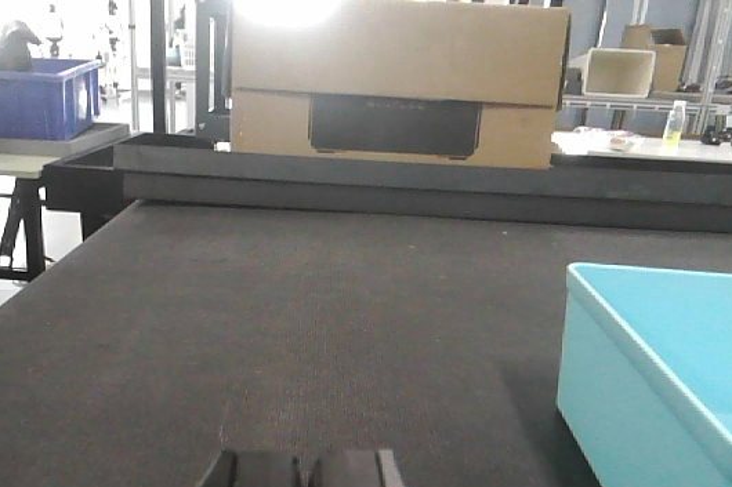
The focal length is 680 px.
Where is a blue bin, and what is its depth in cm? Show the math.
Pixel: (49, 102)
Edges: (4, 136), (5, 71)
Size in pixels = √((5 − 4)² + (136 − 71)²) = 65 px
Physical size ≈ 13.4 cm
Distance = focal length × physical size ÷ size in pixels = 680 × 13.4 ÷ 65 = 140.2 cm
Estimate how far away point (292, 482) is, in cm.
9.6
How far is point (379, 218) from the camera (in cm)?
96.4
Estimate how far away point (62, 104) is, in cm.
149.6
